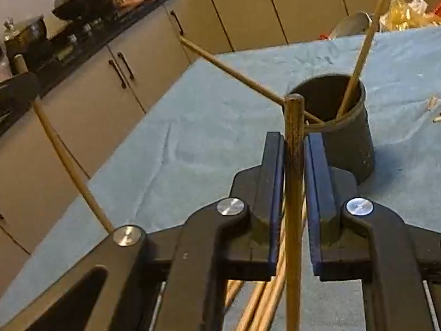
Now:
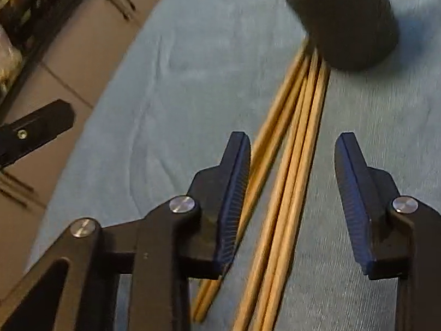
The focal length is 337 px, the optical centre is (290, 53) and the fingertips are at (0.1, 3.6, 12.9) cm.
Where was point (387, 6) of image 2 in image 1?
[369, 143]
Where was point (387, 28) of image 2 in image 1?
[366, 161]
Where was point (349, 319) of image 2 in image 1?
out of view
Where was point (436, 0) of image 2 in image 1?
[408, 141]
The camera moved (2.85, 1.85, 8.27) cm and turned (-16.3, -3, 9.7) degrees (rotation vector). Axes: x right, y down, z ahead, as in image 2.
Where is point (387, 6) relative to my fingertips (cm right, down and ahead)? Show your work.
Same point in image 1: (369, 143)
Lens distortion: too large to triangulate
Estimated depth ≈ 25.0 cm
Right of the camera ≈ 7.5 cm
Down from the camera ≈ -3.6 cm
Offset = (right, down, depth) - fingertips = (7.5, -3.6, 25.0) - (0.1, 3.6, 12.9) = (7.4, -7.2, 12.1) cm
Between the fingers? no
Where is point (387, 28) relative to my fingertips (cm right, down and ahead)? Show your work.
Same point in image 1: (366, 161)
Lens distortion: too large to triangulate
Estimated depth ≈ 25.3 cm
Right of the camera ≈ 7.5 cm
Down from the camera ≈ -2.0 cm
Offset = (right, down, depth) - fingertips = (7.5, -2.0, 25.3) - (0.1, 3.6, 12.9) = (7.4, -5.6, 12.4) cm
Between the fingers? no
